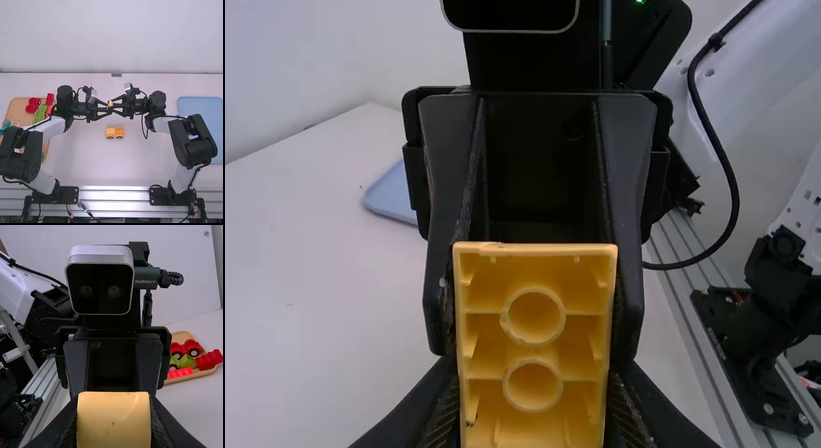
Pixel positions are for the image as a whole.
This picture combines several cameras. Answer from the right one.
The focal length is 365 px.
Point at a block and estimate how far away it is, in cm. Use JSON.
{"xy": [535, 346], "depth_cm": 7.5}
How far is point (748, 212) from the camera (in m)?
0.920
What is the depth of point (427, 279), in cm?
7.0
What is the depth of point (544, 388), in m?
0.078
